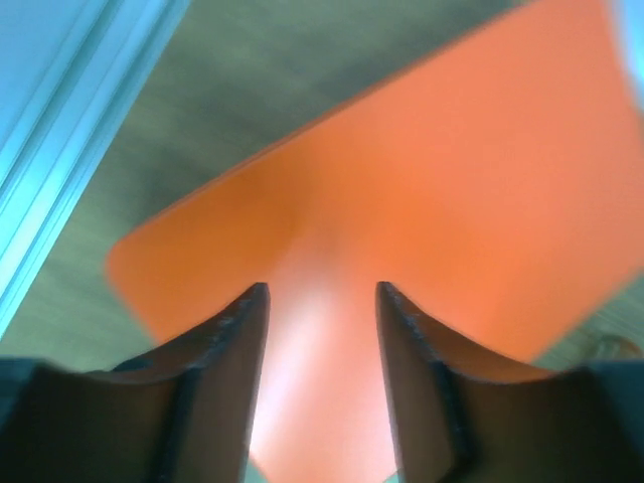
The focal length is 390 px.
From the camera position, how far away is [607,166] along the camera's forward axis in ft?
0.84

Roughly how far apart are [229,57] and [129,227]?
12.3 centimetres

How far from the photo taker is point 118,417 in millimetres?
50

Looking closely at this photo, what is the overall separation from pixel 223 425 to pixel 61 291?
198 millimetres

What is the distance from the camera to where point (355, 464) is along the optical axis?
21.7 centimetres

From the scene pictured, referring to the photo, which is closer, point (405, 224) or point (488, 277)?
point (405, 224)

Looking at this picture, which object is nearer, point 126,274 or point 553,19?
point 126,274

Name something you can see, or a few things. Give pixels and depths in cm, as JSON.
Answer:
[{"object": "orange box", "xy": [423, 191], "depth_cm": 21.2}]

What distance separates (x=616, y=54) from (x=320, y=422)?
284 mm

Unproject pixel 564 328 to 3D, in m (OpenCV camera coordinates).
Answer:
(0.162, 0.057, 0.264)

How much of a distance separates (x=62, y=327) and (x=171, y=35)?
0.19 metres

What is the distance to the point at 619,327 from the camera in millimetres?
377

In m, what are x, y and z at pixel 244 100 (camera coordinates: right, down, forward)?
(-0.052, -0.093, 0.252)

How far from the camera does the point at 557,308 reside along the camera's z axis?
259 millimetres

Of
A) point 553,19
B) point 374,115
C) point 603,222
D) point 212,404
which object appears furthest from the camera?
point 603,222

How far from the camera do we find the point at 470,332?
0.23 m

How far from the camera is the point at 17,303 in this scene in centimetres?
22.8

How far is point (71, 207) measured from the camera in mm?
230
